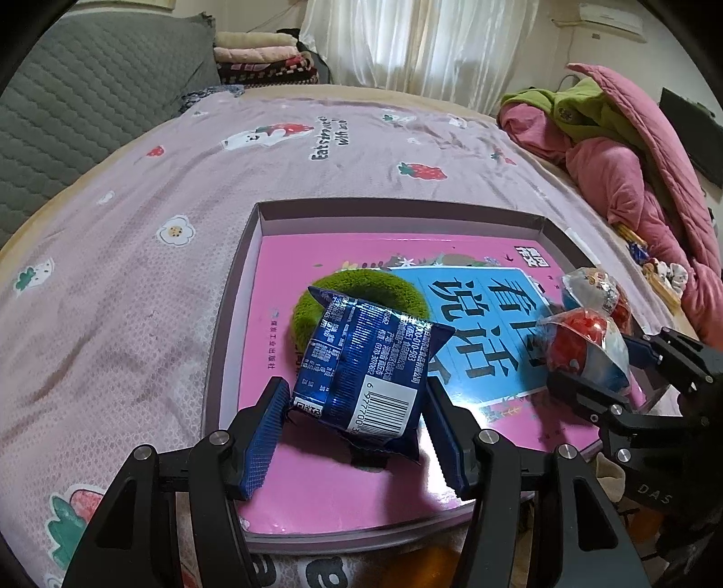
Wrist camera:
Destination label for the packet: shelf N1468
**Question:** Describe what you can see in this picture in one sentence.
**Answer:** A black gripper has its fingers around a shiny blue packet over a shallow grey-rimmed box with a pink base, which sits on a bed with a strawberry-and-flower patterned cover, while another black gripper at the right is near some clear-wrapped items.

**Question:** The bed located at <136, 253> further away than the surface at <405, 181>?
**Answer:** no

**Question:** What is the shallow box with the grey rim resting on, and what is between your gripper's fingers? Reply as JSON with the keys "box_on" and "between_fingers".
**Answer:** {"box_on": "bed", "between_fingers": "blue packet"}

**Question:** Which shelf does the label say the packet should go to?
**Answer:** Shelf N1468

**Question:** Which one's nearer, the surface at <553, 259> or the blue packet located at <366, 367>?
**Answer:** Pretty sure it's the blue packet located at <366, 367>.

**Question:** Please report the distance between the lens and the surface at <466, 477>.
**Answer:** The surface at <466, 477> sits about 6.1 centimeters away.

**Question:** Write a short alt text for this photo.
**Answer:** Robot gripper with a blue packet between its fingers above a shallow box on a bed.

